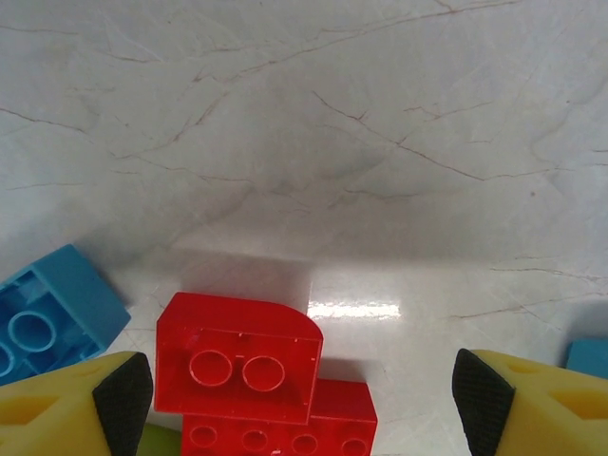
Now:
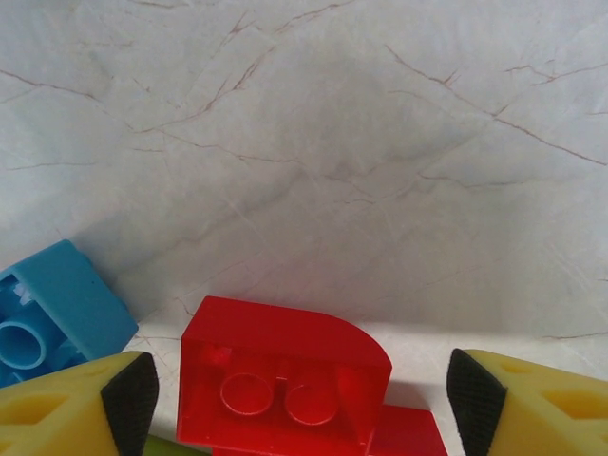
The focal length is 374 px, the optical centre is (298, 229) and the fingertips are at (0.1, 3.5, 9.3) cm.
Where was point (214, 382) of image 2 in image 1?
[184, 359]
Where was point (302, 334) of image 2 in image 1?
[255, 318]
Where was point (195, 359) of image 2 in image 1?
[168, 341]
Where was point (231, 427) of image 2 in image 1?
[199, 396]
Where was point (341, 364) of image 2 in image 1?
[287, 340]
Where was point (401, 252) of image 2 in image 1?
[334, 251]
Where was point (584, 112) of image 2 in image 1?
[464, 141]
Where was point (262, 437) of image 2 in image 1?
[224, 404]
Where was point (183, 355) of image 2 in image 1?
[159, 338]
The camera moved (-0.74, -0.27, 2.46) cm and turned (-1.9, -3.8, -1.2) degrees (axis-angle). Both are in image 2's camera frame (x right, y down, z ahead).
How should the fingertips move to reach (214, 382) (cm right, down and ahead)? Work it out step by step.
Match in image 1: (184, 359)
Lens distortion: small
With the camera's turn undone = (184, 359) rotated by (1.9, 3.8, 1.2) degrees = (209, 341)
Disparity in y = 341 − 382 = -41 px
Pixels from centre = 341 − 229 = 112 px
Depth = (focal length × move down − pixels from centre × move ahead) ÷ disparity = (374 × (-0.27) − 112 × 2.46) ÷ (-41) = (-100.98 − 275.52) ÷ (-41) = -376.5 ÷ (-41) = 9.2 cm
Right of the camera = (x − centre x) × depth ÷ focal length = (214 − 298) × 9.2 ÷ 374 = -2.1 cm
Down from the camera = (y − centre y) × depth ÷ focal length = (382 − 229) × 9.2 ÷ 374 = 3.8 cm
Offset = (right, down, depth) − fingertips = (-2.1, 3.8, 9.2) − (0.1, 3.5, 9.3) = (-2.2, 0.3, -0.1) cm
Would closing now pinch that exact spot? maybe
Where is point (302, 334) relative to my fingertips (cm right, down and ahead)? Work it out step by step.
Match in image 1: (255, 318)
Lens distortion: small
With the camera's turn undone = (255, 318) rotated by (1.9, 3.8, 1.2) degrees = (279, 304)
Disparity in y = 304 − 334 = -30 px
Pixels from centre = 304 − 229 = 75 px
Depth = (focal length × move down − pixels from centre × move ahead) ÷ disparity = (374 × (-0.27) − 75 × 2.46) ÷ (-30) = (-100.98 − 184.5) ÷ (-30) = -285.48 ÷ (-30) = 9.5 cm
Right of the camera = (x − centre x) × depth ÷ focal length = (302 − 298) × 9.5 ÷ 374 = 0.1 cm
Down from the camera = (y − centre y) × depth ÷ focal length = (334 − 229) × 9.5 ÷ 374 = 2.7 cm
Offset = (right, down, depth) − fingertips = (0.1, 2.7, 9.5) − (0.1, 3.5, 9.3) = (0.0, -0.8, 0.2) cm
Would closing now pinch that exact spot? maybe
